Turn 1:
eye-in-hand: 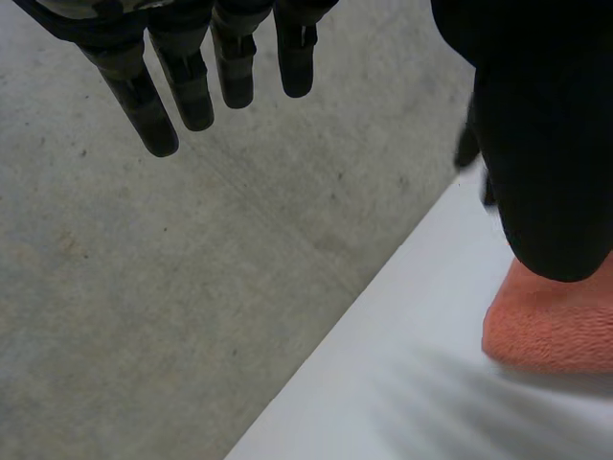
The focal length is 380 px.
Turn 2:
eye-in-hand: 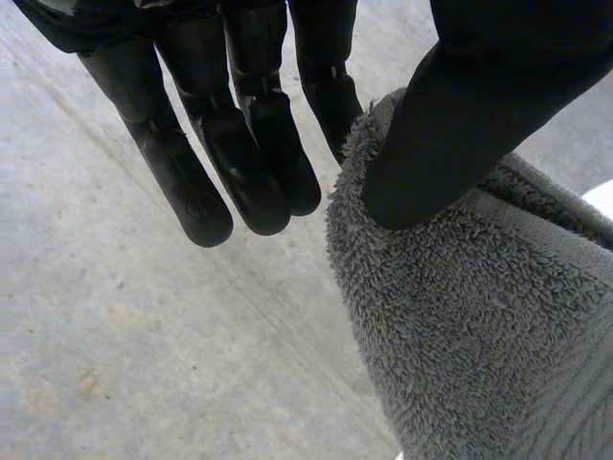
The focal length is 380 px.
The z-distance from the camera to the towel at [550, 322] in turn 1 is 22.7 centimetres.
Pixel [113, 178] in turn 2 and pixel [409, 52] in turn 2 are 67.9 centimetres apart.
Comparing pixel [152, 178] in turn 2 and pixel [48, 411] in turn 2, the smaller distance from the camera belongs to pixel [48, 411] in turn 2.
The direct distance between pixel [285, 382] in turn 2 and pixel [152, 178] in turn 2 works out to 40.4 centimetres.
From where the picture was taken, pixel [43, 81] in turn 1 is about 57.6 centimetres away.
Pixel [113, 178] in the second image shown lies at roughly 62.9 centimetres from the camera.
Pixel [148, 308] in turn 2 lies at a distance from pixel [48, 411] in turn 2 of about 18.3 centimetres.
